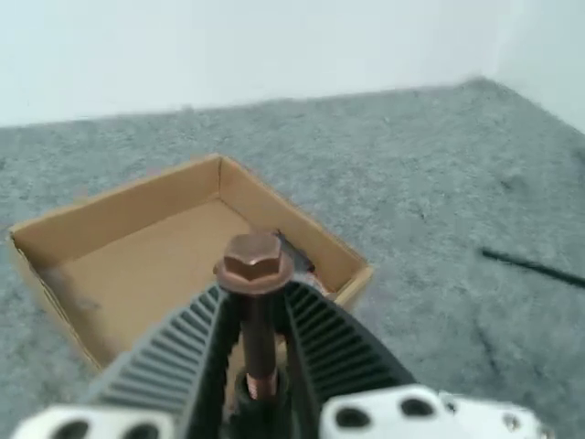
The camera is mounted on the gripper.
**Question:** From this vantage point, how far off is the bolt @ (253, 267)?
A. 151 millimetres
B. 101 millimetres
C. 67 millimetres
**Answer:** B

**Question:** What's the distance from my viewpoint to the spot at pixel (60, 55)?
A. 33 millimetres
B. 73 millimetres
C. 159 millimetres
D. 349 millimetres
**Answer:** D

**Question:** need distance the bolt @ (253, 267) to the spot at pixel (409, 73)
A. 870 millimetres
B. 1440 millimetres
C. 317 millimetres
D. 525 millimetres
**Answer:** D

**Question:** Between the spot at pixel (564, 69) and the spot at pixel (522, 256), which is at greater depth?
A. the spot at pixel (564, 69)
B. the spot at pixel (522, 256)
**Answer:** A

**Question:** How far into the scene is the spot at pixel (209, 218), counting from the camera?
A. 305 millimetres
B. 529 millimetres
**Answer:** A

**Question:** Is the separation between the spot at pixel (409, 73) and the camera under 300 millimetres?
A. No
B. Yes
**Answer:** A

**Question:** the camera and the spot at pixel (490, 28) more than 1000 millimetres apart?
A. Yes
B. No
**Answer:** B

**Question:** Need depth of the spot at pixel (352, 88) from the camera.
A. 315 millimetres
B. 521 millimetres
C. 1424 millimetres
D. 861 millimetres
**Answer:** B

